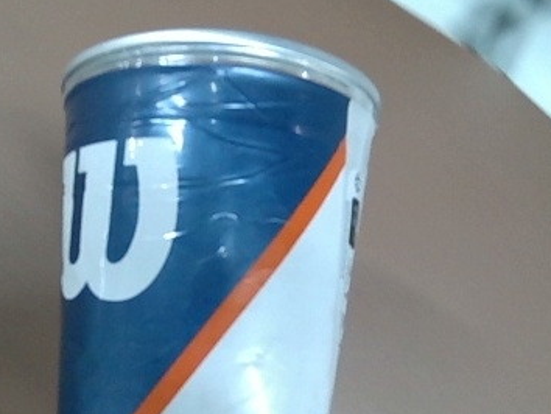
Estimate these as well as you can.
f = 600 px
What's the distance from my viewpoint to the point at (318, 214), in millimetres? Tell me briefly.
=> The point at (318, 214) lies at roughly 111 millimetres from the camera.
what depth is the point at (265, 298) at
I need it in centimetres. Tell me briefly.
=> Relative to the camera, the point at (265, 298) sits at a depth of 10.6 centimetres.
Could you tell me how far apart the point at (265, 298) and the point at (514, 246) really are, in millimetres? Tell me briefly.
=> The point at (265, 298) and the point at (514, 246) are 186 millimetres apart.
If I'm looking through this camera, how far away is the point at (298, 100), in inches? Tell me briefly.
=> Measured from the camera, the point at (298, 100) is 4.3 inches away.
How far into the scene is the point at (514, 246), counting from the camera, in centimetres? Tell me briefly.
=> In camera coordinates, the point at (514, 246) has a depth of 26.1 centimetres.
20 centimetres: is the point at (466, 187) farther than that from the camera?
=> yes
